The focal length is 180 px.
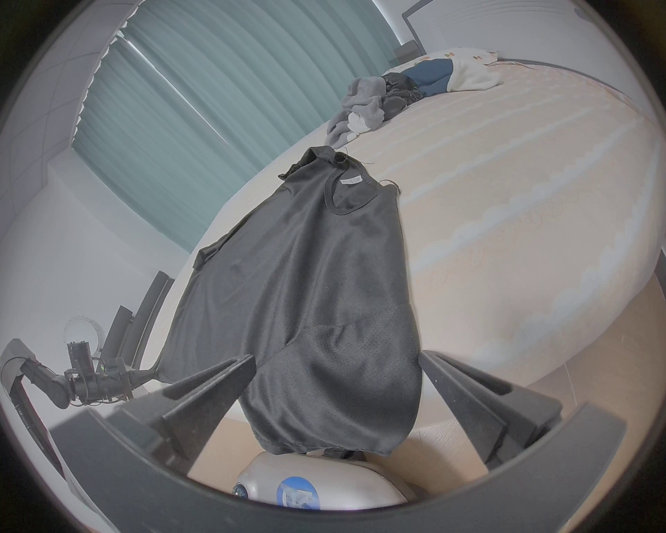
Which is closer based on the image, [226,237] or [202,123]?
[226,237]

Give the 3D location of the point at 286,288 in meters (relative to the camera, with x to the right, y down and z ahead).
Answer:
(-0.045, 0.021, 0.175)

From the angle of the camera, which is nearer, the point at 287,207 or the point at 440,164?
the point at 440,164

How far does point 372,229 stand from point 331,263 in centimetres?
4.9

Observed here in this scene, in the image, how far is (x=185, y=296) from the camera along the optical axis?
0.420m

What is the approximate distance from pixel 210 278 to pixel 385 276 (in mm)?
413

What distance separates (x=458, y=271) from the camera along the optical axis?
0.103 meters

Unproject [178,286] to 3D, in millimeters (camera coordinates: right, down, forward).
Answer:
(-692, 90, 656)

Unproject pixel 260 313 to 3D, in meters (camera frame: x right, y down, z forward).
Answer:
(-0.079, 0.052, 0.187)

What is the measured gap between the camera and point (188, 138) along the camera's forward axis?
1151 millimetres

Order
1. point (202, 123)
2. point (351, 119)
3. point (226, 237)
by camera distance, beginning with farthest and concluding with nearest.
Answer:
point (202, 123), point (226, 237), point (351, 119)

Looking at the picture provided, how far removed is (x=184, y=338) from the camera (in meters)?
0.290

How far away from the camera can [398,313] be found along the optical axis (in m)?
0.105

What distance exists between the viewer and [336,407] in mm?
95

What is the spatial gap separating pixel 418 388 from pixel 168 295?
118.1cm

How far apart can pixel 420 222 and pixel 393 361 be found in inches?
4.40

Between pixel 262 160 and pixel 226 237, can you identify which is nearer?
pixel 226 237

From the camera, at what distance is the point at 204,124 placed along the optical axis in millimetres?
1102

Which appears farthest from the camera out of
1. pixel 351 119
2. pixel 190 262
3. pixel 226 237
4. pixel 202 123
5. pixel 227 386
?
pixel 202 123

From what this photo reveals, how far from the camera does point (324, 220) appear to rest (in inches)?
8.62

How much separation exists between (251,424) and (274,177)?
2.385ft

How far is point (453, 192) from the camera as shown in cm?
13.8

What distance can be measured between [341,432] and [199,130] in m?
2.068
